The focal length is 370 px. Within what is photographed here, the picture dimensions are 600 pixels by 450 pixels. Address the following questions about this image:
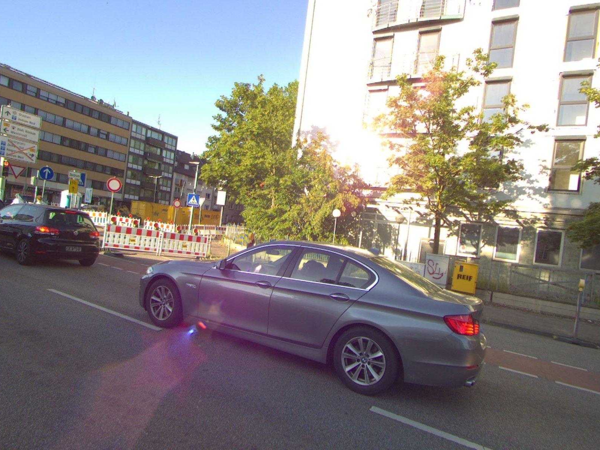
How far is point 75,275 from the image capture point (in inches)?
330

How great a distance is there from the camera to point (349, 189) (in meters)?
19.3

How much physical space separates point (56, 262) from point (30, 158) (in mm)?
14262

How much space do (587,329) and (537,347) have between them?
4006mm

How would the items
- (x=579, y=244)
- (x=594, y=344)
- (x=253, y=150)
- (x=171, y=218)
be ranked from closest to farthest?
(x=594, y=344)
(x=579, y=244)
(x=253, y=150)
(x=171, y=218)

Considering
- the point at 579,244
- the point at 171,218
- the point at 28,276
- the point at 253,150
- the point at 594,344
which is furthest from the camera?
the point at 171,218

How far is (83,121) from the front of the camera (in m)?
59.5

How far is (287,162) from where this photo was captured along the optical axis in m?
18.8

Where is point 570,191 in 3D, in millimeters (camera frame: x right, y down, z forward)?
(11729, -1381, 16601)

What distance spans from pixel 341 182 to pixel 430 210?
5684mm

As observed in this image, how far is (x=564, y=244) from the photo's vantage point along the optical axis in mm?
16583

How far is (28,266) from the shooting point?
28.4ft

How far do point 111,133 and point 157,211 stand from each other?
2925 centimetres

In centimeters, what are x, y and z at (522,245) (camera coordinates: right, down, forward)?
(1008, 92, 1721)

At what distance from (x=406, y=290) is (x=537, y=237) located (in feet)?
53.3

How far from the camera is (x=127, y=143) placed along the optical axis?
67.1 metres

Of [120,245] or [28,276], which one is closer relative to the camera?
[28,276]

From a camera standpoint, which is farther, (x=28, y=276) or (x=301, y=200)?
(x=301, y=200)

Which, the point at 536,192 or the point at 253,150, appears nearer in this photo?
the point at 536,192

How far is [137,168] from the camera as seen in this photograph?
69783 millimetres

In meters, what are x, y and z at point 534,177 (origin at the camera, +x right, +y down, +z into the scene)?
(10.57, -2.04, 17.20)

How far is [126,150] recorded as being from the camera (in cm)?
6708

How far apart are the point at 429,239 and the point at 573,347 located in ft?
27.9
